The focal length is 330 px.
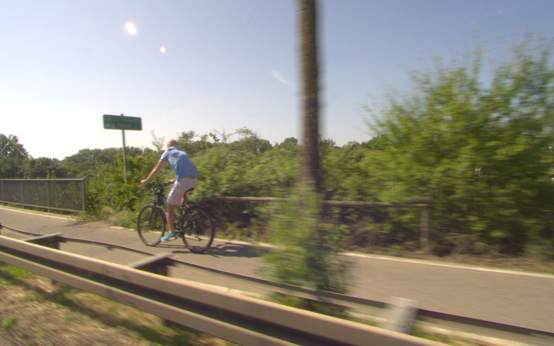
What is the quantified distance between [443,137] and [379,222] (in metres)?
1.63

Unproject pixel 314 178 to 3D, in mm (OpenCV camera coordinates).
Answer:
(264, 38, 2348)

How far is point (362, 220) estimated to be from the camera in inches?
227

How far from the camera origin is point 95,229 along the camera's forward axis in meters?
7.32

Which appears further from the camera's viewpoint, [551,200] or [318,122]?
[551,200]

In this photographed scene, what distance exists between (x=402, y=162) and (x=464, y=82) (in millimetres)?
1389

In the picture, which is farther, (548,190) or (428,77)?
(428,77)

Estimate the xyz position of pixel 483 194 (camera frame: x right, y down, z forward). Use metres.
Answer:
(2.89, 0.29, 4.63)

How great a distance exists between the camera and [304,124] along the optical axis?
96.4 inches

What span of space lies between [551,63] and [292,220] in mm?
4344

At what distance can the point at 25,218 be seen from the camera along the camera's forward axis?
916 centimetres

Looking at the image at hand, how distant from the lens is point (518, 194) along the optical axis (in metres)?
4.47

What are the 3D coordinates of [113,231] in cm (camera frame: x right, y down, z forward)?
(-341, 118, 698)

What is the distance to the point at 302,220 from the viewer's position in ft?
18.7

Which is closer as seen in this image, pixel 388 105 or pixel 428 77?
pixel 428 77

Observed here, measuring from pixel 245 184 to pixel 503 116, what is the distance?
433 cm

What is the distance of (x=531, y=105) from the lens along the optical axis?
446 centimetres

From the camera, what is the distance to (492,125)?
14.9 feet

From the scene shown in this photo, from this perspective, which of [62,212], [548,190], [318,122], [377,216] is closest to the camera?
[318,122]

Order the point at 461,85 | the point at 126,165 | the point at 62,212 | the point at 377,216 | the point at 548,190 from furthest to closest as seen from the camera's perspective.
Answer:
the point at 62,212
the point at 126,165
the point at 377,216
the point at 461,85
the point at 548,190

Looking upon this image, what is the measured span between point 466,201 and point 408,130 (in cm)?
133

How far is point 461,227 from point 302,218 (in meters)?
2.38

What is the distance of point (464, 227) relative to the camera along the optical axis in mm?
5238
